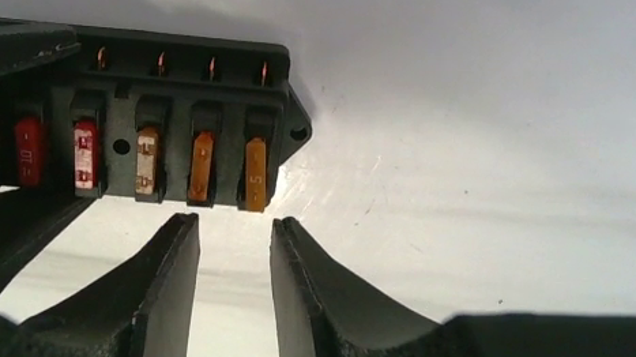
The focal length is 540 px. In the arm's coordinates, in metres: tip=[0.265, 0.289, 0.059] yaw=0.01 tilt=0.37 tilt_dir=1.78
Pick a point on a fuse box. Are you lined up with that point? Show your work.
Fuse box: pixel (131, 97)
Going straight down, the gripper lands at: (229, 193)
Error right in the picture ≈ -0.029 m
Error up in the picture ≈ 0.029 m
Picture right, in the arm's axes = (cos(yaw), sin(yaw)) = (cos(0.01), sin(0.01)) = (1.000, 0.010)
Picture up, in the arm's axes = (-sin(yaw), cos(yaw)) = (-0.010, 1.000)
Move = error right × picture right + error up × picture up = -0.029 × (1.000, 0.010) + 0.029 × (-0.010, 1.000) = (-0.029, 0.029) m
Target = tip + move = (0.265, 0.289) + (-0.029, 0.029) = (0.236, 0.318) m
Distance to move = √((-0.029)² + 0.029²) = 0.041 m
Lined up (within 0.02 m)? 0.041 ≥ 0.02, so no
